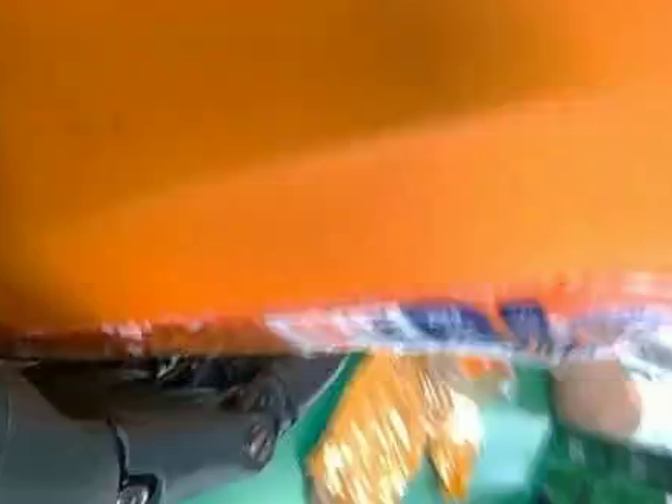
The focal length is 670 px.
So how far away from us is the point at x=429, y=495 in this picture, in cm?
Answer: Approximately 56.4 centimeters
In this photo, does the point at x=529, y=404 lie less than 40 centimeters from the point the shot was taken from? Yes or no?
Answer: No
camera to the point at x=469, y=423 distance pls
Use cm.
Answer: Approximately 61.5 centimeters
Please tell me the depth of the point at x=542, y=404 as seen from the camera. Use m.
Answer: Approximately 0.820 meters
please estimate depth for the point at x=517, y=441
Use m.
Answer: Approximately 0.758 meters
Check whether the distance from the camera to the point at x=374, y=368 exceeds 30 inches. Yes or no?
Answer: No
